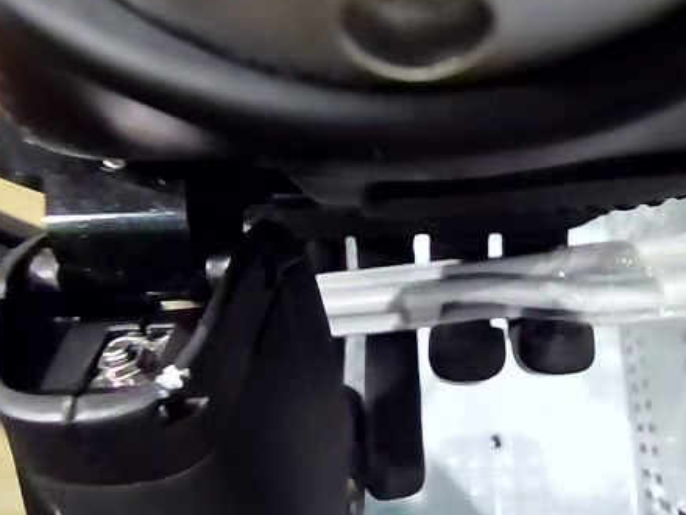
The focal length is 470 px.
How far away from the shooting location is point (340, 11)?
0.044m

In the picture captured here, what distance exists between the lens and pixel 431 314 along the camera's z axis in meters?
0.098

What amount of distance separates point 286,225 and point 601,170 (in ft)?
0.157

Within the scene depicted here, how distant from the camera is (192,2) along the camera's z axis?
0.044 m

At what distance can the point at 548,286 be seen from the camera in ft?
0.307

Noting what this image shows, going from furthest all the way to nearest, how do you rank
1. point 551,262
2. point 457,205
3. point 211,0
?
1. point 551,262
2. point 457,205
3. point 211,0

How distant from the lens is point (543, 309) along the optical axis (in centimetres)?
9.5

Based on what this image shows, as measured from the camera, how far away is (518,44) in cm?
4.5

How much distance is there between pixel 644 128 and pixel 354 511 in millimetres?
87

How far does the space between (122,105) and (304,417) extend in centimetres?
4.5

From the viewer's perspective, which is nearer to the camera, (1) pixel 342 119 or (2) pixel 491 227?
(1) pixel 342 119

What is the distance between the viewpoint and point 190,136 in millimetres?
52

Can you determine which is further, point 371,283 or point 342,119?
point 371,283

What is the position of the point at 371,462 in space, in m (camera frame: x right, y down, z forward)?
(0.007, 0.049, 0.109)

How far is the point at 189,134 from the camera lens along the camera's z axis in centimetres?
5.2

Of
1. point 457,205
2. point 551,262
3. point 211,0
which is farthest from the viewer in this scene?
point 551,262

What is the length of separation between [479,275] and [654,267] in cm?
3.4

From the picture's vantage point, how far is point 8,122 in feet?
0.197

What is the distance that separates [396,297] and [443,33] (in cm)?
6.2

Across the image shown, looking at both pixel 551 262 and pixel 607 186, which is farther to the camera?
pixel 551 262

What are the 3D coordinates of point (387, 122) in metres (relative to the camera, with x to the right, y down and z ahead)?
(0.005, -0.014, 0.050)

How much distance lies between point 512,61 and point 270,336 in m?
0.041

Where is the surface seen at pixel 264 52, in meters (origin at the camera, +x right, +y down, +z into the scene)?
(-0.007, -0.019, 0.047)
